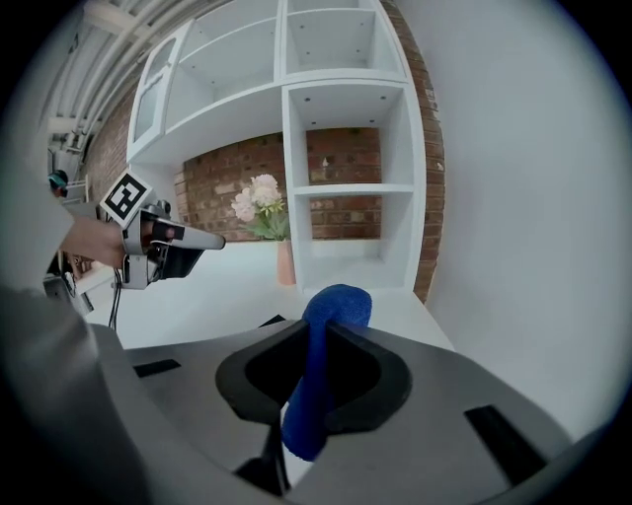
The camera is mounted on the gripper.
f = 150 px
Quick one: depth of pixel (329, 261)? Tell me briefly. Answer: Looks like 54.6cm.
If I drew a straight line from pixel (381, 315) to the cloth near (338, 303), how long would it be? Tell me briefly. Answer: About 23.6cm.
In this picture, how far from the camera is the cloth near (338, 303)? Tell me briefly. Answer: 10.7cm.
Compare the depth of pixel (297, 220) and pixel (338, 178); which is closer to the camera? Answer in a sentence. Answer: The closer one is pixel (297, 220).
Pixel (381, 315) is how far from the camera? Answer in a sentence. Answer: It's about 28.5cm away.
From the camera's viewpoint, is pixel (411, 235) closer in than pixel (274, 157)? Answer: yes
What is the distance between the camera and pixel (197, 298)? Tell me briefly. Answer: 34.8cm.
